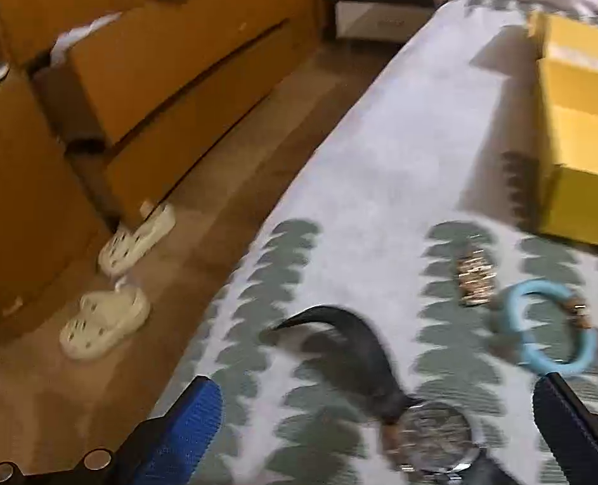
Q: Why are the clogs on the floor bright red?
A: The clogs on the floor aren't red; they are a pale cream colour.
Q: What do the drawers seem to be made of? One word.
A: Wood
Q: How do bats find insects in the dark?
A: Many bats use echolocation, making high-pitched calls and listening for the echoes.
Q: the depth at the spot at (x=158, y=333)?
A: 77.8 centimeters
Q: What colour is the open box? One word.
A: Yellow
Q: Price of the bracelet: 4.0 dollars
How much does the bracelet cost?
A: 4.0 dollars
